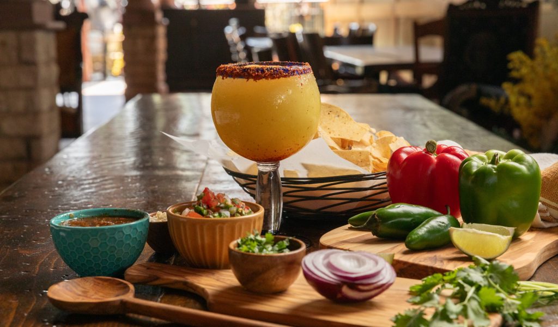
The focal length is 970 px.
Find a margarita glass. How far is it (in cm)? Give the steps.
Location: (266, 120)
Endpoints: (262, 63), (273, 232)
Apparent size = √((273 - 262)² + (232 - 63)²) = 169 px
Real size ≈ 18.2 cm
Depth = focal length × real size / apparent size = 970 × 18.2 / 169 = 104.5 cm
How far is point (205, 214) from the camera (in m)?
0.946
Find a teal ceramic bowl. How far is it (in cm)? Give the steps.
Location: (100, 241)
Endpoints: (54, 244), (146, 238)
Apparent size = √((146 - 54)² + (244 - 238)²) = 92 px
Real size ≈ 8.7 cm
Depth = focal length × real size / apparent size = 970 × 8.7 / 92 = 91.7 cm
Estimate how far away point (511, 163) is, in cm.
104.0
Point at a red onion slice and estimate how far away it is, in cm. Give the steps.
Location: (347, 274)
Endpoints: (303, 269), (394, 280)
Apparent size = √((394 - 303)² + (280 - 269)²) = 92 px
Real size ≈ 8.1 cm
Depth = focal length × real size / apparent size = 970 × 8.1 / 92 = 85.4 cm
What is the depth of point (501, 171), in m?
1.040
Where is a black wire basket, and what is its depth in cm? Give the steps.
Location: (325, 194)
Endpoints: (225, 170), (389, 197)
Apparent size = √((389 - 225)² + (197 - 170)²) = 166 px
Real size ≈ 19.3 cm
Depth = focal length × real size / apparent size = 970 × 19.3 / 166 = 112.8 cm
